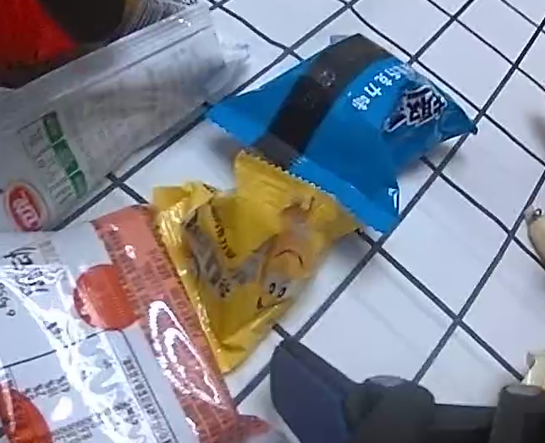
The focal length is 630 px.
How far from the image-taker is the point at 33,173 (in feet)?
0.554

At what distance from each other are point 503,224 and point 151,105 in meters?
0.141

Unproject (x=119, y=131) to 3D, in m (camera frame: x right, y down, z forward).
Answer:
(-0.047, -0.028, 0.191)

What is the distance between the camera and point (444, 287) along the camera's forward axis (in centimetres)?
21.4

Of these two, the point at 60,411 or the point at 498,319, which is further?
the point at 498,319

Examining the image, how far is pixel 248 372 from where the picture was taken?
181 mm

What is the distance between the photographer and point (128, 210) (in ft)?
0.557

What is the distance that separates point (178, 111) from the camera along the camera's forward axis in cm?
20.7

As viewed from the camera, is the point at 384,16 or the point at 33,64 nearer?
the point at 33,64

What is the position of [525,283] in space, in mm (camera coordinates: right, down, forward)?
(97, 23, 225)

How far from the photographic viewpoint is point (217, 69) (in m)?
0.207

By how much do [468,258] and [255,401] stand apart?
96 mm

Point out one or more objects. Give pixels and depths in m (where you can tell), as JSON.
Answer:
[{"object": "clear white packet", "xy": [33, 134]}, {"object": "blue packet", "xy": [347, 127], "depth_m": 0.191}, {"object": "yellow packet", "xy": [244, 253], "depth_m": 0.164}]

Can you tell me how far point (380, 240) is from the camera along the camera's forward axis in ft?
0.709

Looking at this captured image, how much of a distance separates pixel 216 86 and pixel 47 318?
0.342ft

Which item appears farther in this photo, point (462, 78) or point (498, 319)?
point (462, 78)

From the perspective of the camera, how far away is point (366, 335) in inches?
7.75

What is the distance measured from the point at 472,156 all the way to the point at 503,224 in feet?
0.103
